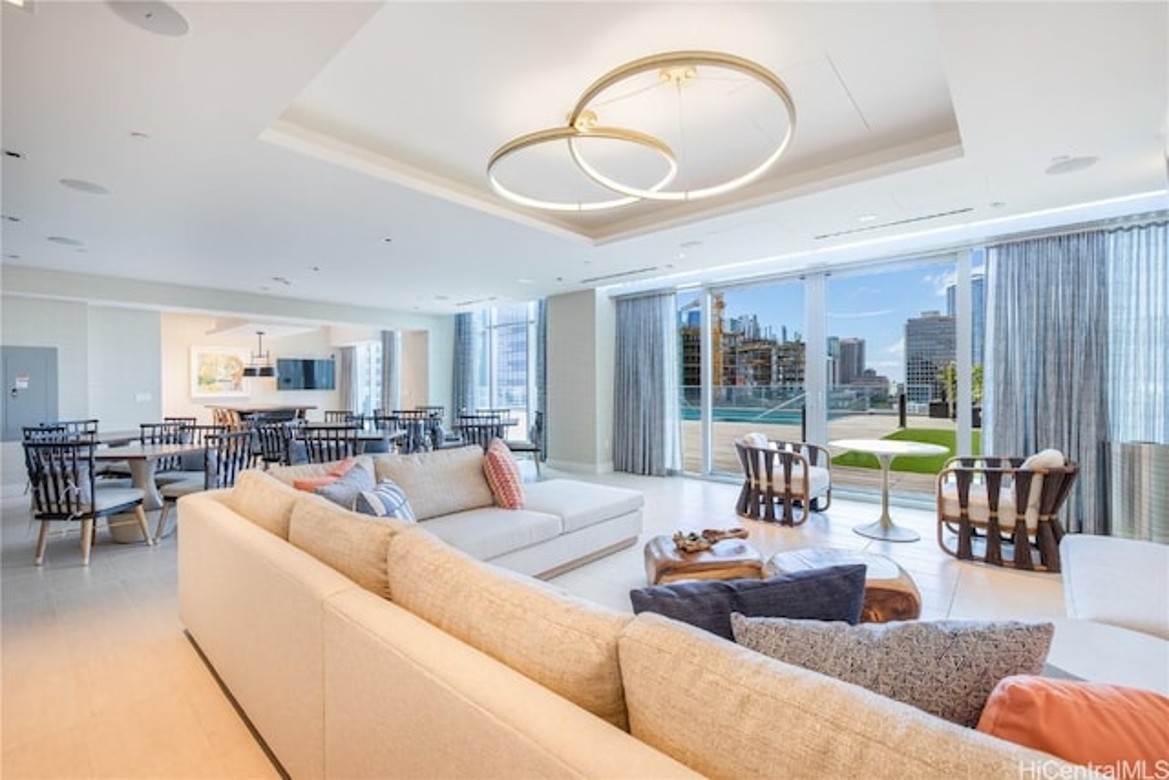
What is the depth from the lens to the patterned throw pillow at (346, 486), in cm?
270.5
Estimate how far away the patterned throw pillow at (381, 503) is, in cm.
259.1
